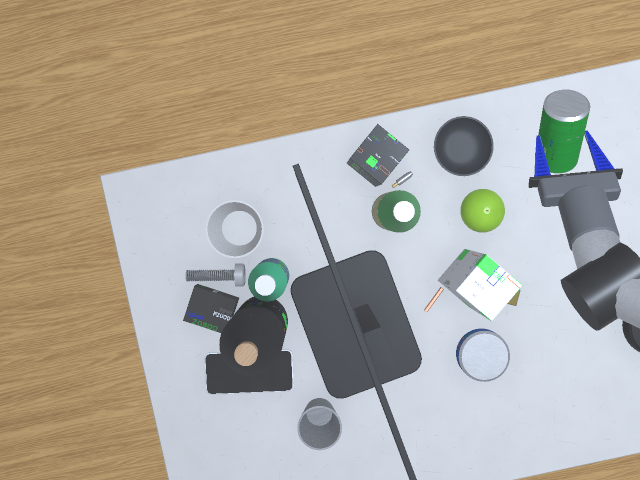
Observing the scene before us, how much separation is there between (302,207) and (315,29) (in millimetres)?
871

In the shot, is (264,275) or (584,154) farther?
(584,154)

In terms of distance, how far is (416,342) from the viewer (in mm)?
1332

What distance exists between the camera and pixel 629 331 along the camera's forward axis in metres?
1.310

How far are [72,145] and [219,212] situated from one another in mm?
940

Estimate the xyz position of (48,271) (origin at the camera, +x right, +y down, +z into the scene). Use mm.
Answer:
(-711, 82, 2070)

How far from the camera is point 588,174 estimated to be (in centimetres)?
113.2

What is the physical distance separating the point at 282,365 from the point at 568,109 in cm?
61.2

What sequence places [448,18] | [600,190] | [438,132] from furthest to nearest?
1. [448,18]
2. [438,132]
3. [600,190]

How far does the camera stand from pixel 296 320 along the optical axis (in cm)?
133.8

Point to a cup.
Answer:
(319, 425)

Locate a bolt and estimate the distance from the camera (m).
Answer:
(219, 275), 1.308 m

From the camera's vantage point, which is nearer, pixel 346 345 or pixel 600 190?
pixel 600 190

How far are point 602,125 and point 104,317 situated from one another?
4.396 feet

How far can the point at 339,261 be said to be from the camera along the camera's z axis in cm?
132.7

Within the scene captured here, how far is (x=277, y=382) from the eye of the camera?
1334 millimetres

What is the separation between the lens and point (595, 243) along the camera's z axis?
104.3 centimetres

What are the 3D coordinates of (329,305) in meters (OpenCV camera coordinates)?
(0.016, 0.110, 1.328)

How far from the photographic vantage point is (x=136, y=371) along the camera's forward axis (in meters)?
2.081
